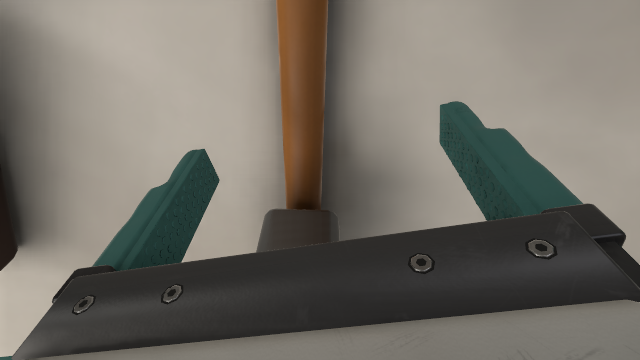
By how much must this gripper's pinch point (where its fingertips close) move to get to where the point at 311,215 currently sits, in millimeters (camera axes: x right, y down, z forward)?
(-6, 39, 49)

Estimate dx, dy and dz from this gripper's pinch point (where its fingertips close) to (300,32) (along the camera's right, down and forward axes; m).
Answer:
(-0.010, -0.055, 0.002)

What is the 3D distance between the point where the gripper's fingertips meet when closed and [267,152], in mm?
80

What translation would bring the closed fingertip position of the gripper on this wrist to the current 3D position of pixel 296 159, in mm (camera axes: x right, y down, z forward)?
(-15, 4, 44)

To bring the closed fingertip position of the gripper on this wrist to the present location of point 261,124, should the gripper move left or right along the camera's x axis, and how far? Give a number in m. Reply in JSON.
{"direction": "left", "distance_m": 0.039}

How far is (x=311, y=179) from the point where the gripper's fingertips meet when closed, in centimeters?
5.8

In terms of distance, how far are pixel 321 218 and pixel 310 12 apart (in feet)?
0.378

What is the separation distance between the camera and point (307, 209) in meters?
0.207

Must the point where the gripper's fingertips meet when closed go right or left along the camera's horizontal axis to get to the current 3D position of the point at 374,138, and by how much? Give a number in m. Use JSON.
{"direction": "right", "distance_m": 0.037}

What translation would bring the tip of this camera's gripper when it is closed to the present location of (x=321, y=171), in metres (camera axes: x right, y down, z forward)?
(0.001, 0.011, 0.062)

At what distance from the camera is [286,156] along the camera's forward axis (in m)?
0.200

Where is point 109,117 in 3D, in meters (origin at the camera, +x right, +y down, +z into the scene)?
(-0.140, -0.042, 0.209)

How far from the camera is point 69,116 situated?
209mm

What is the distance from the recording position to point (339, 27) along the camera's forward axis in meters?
0.175

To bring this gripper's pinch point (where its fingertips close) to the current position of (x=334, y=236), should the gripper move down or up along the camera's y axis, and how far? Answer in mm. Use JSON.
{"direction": "down", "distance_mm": 51}

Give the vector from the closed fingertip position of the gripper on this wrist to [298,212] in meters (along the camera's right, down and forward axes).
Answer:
(-0.014, 0.038, 0.051)

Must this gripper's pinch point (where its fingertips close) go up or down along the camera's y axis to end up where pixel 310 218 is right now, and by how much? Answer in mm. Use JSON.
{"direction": "down", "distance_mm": 41}

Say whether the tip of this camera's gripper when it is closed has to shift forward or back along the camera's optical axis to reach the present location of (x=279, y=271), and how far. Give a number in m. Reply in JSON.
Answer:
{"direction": "back", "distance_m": 0.088}
